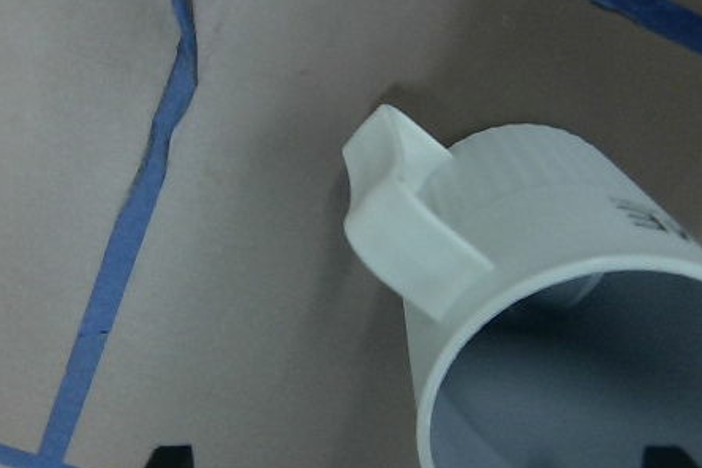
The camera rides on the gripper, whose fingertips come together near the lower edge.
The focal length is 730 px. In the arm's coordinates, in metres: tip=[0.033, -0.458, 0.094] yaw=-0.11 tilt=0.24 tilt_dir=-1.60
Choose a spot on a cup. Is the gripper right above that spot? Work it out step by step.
Cup: pixel (581, 335)
Going straight down, the gripper lands at: (412, 463)
Error right in the image ≈ 0.062 m
Error up in the image ≈ -0.018 m (measured parallel to the ground, though from here the point appears above the landing spot)
Image right, in the arm's axes = (cos(yaw), sin(yaw)) = (cos(-0.11), sin(-0.11)) = (0.994, -0.110)
Image up, in the arm's axes = (-sin(yaw), cos(yaw)) = (0.110, 0.994)
Move = error right × image right + error up × image up = 0.062 × (0.994, -0.110) + (-0.018) × (0.110, 0.994) = (0.060, -0.025) m
Goal = tip + move = (0.033, -0.458) + (0.060, -0.025) = (0.093, -0.483) m
Distance to move = √(0.060² + (-0.025)²) = 0.065 m
Lined up (within 0.02 m)? 0.065 ≥ 0.02, so no
